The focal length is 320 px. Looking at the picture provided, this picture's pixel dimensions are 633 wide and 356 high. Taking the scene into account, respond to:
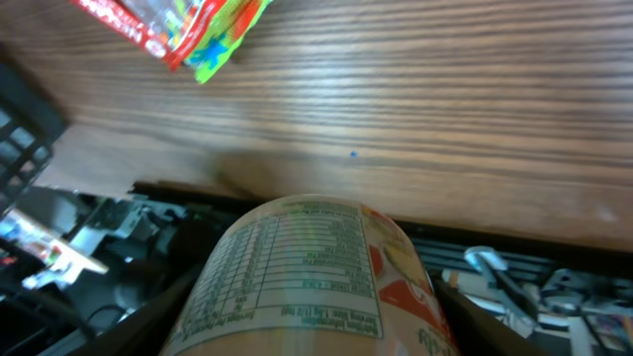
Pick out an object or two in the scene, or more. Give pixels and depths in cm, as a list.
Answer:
- tub (307, 277): 6.4 cm

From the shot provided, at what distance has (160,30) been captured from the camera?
200 millimetres

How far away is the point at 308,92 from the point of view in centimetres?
25.0

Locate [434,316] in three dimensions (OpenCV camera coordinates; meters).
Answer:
(0.026, 0.030, 0.068)

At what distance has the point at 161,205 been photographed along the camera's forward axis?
466 mm

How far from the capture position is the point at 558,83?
0.607 ft

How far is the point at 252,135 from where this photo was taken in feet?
1.031

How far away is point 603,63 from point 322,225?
0.633 ft

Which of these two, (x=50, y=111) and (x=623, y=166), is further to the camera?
(x=50, y=111)

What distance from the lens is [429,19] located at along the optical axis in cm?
18.0

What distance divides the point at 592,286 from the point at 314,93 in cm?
29.5

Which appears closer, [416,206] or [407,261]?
[407,261]

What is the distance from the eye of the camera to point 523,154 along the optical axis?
0.231m

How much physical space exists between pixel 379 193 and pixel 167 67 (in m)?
0.227

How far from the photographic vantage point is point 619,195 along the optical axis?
232 millimetres

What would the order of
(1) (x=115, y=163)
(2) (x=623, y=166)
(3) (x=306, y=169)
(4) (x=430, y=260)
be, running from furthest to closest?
(1) (x=115, y=163), (4) (x=430, y=260), (3) (x=306, y=169), (2) (x=623, y=166)

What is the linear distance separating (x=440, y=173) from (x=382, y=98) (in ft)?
0.294

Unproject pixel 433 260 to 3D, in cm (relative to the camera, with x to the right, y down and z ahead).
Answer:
(13.2, 9.2, 35.2)
